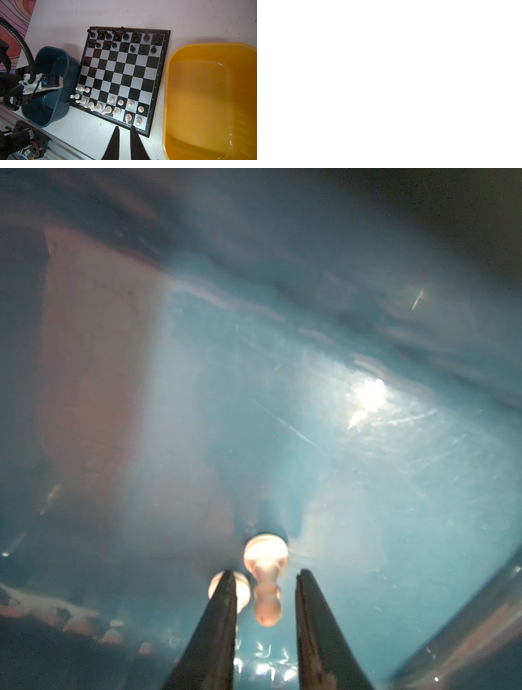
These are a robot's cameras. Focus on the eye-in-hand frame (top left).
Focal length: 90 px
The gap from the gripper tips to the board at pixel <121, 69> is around 8.1 inches.
